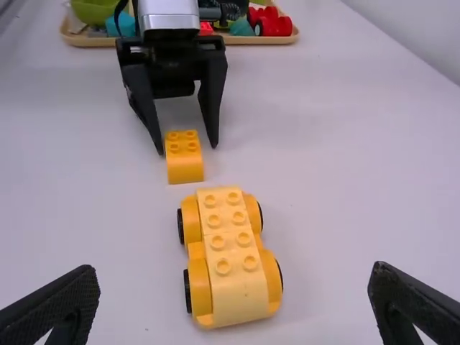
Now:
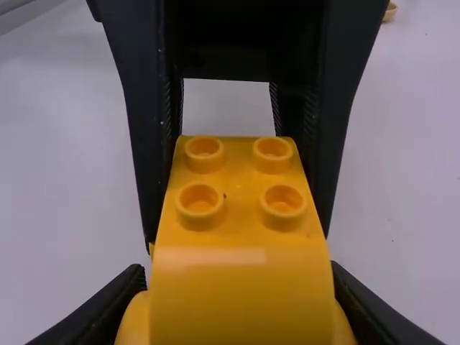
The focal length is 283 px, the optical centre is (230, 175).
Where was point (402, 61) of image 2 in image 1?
[305, 87]
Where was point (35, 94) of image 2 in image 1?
[37, 142]
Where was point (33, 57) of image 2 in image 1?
[13, 102]
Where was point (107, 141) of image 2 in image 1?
[115, 179]
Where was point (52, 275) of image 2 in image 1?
[119, 271]
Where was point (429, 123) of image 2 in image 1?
[318, 141]
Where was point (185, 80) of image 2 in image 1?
hidden
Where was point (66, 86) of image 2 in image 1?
[59, 131]
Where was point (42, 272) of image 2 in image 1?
[112, 270]
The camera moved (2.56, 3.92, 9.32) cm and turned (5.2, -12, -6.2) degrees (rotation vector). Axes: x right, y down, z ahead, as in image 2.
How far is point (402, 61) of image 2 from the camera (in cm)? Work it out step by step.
Same point in image 1: (305, 87)
Lens distortion: small
With the camera's turn undone = (305, 87) rotated by (-5.2, 12, 6.2) degrees = (379, 121)
Shift in y = 121 - 61 = 60 px
Pixels from centre = 121 - 175 = -54 px
Depth = (focal length * move down - pixels from centre * move ahead) / shift = (283 * 3.92 - (-54) * 9.32) / 60 = (1109.36 - (-503.28)) / 60 = 1612.64 / 60 = 26.9 cm
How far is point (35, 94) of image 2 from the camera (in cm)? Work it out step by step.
Same point in image 1: (37, 142)
Lens distortion: small
With the camera's turn undone = (37, 142) rotated by (-5.2, 12, 6.2) degrees = (118, 155)
Shift in x = 118 - 35 = 83 px
Pixels from centre = 118 - 230 = -112 px
Depth = (focal length * move right - pixels from centre * move ahead) / shift = (283 * 2.56 - (-112) * 9.32) / 83 = (724.48 - (-1043.84)) / 83 = 1768.32 / 83 = 21.3 cm
